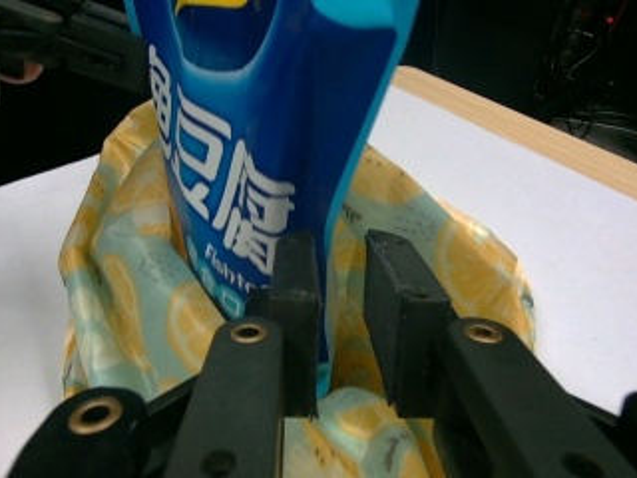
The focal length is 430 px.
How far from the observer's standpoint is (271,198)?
0.365ft

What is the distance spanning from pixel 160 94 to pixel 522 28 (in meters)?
1.502

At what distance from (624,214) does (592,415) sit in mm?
349

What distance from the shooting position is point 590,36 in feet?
5.245

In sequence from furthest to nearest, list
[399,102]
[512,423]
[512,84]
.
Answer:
[512,84] → [399,102] → [512,423]

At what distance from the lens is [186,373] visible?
14.9 centimetres

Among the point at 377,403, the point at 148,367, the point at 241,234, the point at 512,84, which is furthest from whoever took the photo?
the point at 512,84

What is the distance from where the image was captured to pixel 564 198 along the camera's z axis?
1.184 ft

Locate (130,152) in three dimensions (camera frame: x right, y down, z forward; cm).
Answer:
(-12.4, -5.7, 27.9)

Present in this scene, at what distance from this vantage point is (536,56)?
4.545 ft

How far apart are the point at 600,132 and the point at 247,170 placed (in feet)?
6.271

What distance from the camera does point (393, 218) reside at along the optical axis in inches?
6.83

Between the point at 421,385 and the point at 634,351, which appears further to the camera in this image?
the point at 634,351

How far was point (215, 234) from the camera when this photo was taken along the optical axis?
14.8 cm

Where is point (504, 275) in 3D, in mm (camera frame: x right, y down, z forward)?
(62, 12, 147)

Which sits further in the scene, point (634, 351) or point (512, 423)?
point (634, 351)

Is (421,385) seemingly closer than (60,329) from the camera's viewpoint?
Yes

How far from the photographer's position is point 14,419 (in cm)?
22.5

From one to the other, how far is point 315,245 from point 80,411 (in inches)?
2.40

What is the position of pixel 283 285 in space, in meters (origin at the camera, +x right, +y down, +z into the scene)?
(-0.006, 0.008, 0.078)

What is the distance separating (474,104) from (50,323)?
1.562 feet

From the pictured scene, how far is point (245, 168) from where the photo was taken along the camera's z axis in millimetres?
125
